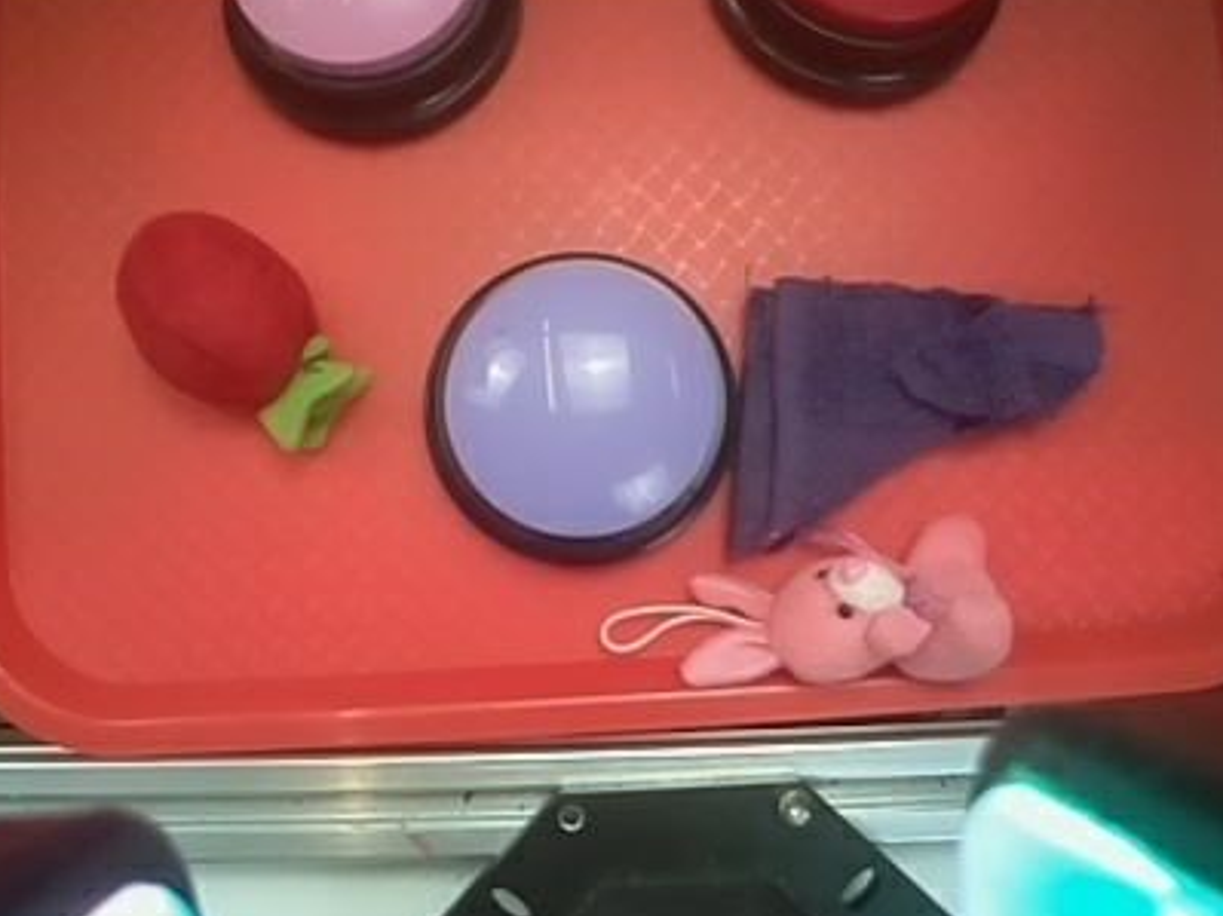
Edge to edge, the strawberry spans 44 millimeters.
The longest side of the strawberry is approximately 69 millimeters.
